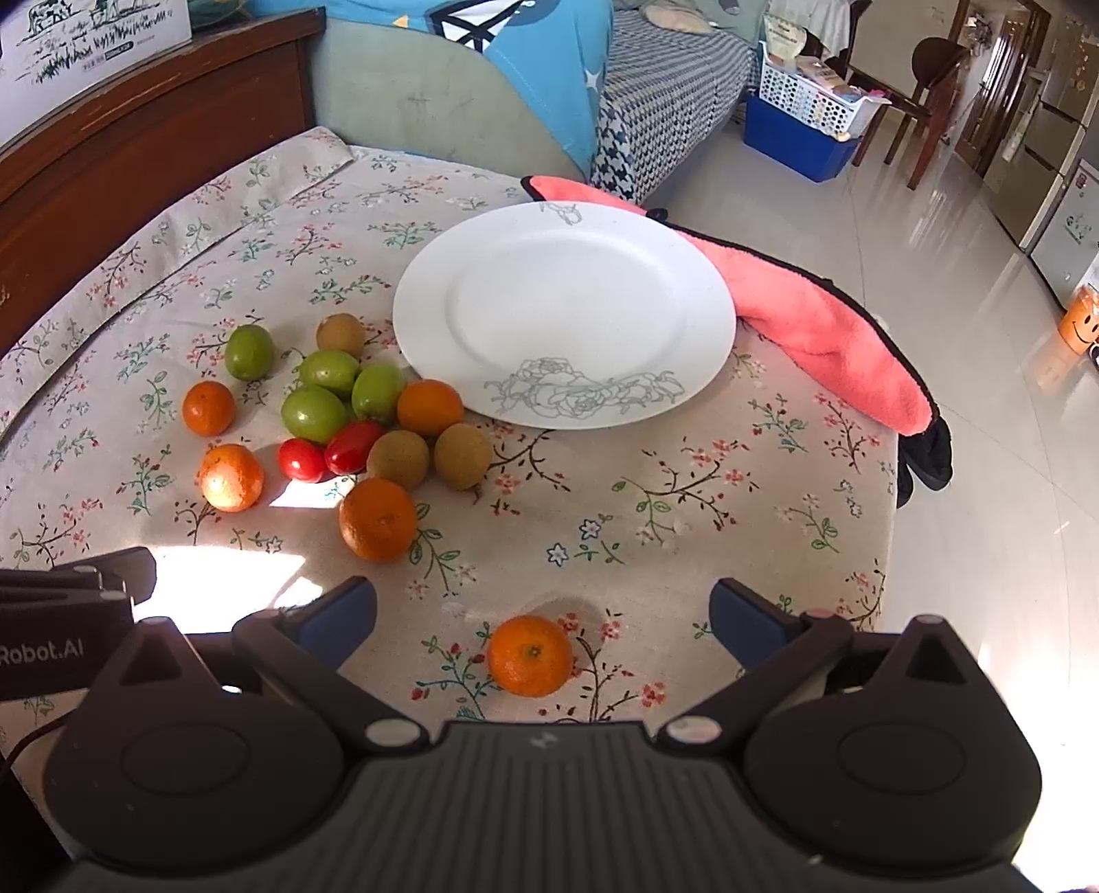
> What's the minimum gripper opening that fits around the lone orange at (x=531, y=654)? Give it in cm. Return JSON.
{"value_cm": 3.3}
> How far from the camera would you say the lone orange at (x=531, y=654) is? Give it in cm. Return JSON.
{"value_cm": 17.5}
